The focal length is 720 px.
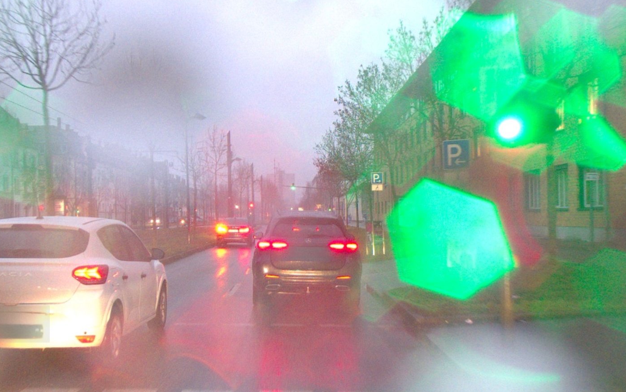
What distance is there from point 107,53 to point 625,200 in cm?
1996

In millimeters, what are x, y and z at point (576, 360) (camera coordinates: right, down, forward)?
(2731, 1626, 7479)

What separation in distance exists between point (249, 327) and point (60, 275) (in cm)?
511

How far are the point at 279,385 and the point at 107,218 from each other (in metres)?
4.82

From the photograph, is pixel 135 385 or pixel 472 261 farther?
pixel 472 261

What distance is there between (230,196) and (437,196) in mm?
5486

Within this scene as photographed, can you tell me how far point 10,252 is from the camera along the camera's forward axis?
633 centimetres

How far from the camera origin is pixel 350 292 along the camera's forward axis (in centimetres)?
1139

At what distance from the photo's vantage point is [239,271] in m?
11.3

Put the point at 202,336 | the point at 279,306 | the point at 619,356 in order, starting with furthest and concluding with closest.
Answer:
the point at 279,306 > the point at 202,336 > the point at 619,356

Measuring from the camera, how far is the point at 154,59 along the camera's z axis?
97.5ft

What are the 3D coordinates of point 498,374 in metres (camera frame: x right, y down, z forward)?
(1.83, 1.68, 7.11)

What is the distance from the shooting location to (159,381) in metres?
6.65

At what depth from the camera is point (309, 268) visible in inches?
454

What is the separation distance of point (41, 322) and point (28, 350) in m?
0.25

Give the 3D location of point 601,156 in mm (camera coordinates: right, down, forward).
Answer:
(12007, -1558, 30180)

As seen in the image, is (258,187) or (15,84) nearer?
(258,187)

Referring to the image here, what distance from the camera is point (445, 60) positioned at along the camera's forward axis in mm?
15140

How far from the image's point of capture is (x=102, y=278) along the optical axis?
6787 millimetres

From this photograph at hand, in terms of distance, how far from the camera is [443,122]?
602 inches

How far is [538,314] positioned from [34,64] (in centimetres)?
1277

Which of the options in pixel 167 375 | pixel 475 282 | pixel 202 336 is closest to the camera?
pixel 167 375

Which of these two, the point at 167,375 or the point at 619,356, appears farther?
the point at 619,356
